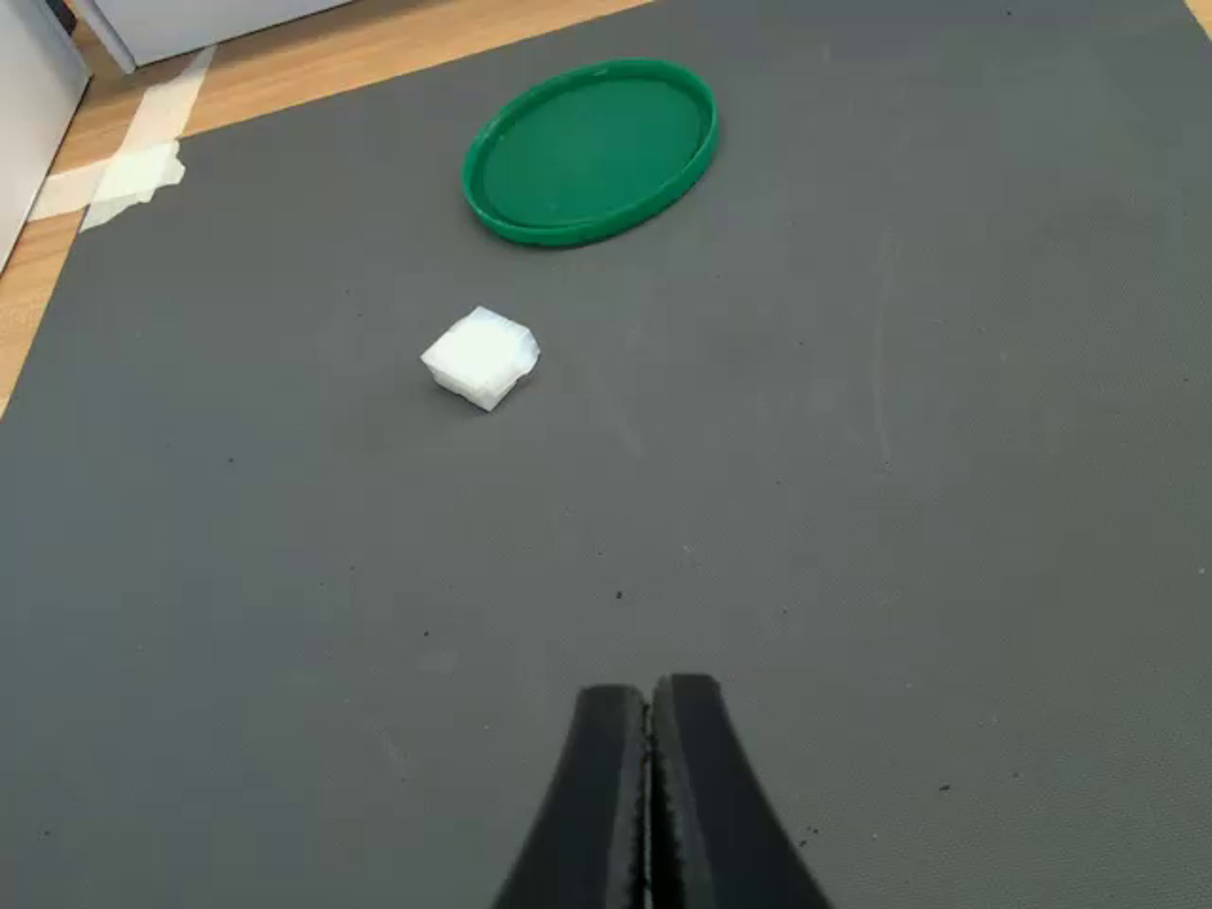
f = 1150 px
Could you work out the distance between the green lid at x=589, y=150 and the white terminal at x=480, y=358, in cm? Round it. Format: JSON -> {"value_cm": 10}
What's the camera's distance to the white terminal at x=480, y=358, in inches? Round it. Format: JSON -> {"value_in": 12}
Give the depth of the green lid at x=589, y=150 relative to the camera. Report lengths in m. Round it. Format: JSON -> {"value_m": 0.38}
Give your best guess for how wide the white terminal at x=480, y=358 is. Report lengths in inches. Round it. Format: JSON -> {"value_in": 1}
